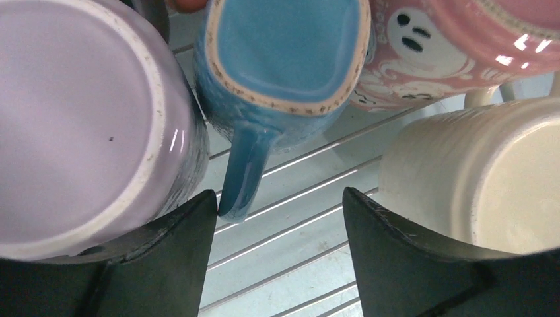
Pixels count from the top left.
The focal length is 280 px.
Asked which side of the blue mug at <280, 49> the speckled pink mug at <454, 46> is on, which answer would be the truth, right or left?
Right
Which way do you tap the speckled pink mug at <454, 46>, left or right in this view, to open the gap between it and the blue mug at <280, 49>?
Right
